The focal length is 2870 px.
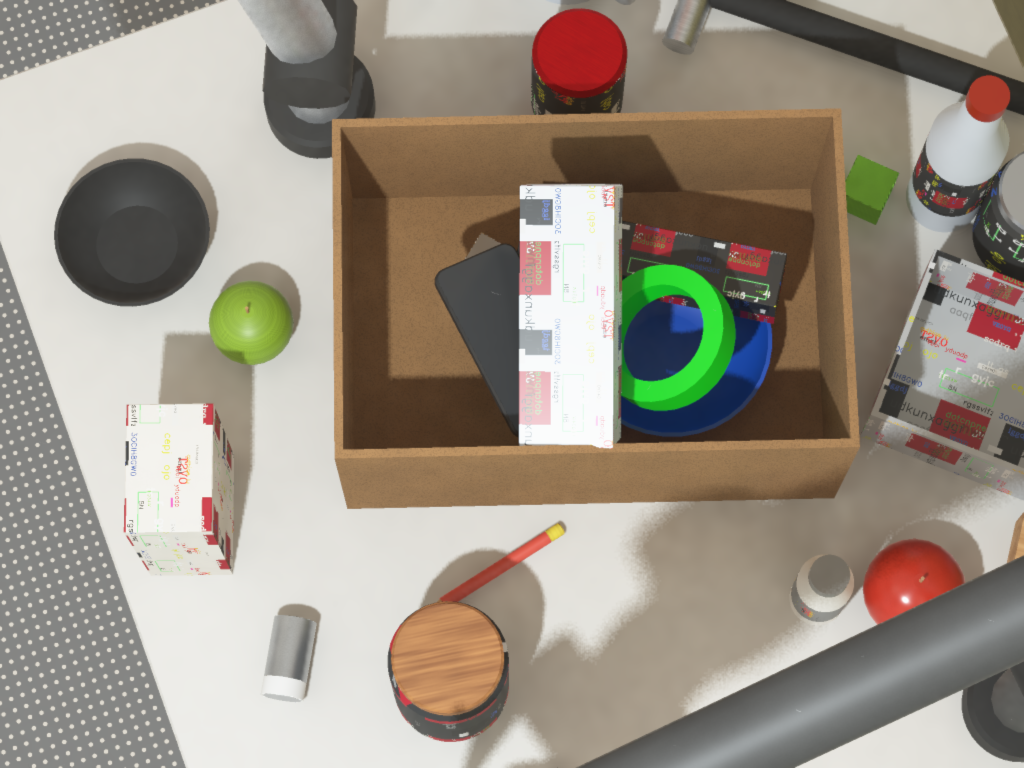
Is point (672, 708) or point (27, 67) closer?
point (672, 708)

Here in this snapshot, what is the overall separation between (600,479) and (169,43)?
0.523 metres

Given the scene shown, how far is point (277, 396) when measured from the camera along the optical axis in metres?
2.260

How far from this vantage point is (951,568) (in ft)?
7.091

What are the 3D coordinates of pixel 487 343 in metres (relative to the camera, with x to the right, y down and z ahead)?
(-0.019, -0.031, 2.167)

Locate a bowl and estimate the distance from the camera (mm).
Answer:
(131,232), 2291 mm

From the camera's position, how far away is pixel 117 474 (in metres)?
2.244

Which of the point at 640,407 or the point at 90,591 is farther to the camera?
the point at 90,591

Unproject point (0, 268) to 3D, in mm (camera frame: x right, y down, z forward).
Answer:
(-569, -128, 3191)

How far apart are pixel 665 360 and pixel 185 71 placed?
1.501 feet

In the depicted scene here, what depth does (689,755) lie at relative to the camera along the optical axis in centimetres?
154.4

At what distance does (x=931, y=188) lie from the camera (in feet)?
7.279

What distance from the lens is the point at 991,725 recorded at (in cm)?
215.9

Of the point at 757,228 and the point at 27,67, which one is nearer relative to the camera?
the point at 757,228

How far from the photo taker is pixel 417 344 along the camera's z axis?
2.268 m

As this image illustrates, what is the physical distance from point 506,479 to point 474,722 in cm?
18.3

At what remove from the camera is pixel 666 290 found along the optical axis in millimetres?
2169

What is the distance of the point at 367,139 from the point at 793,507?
438 mm
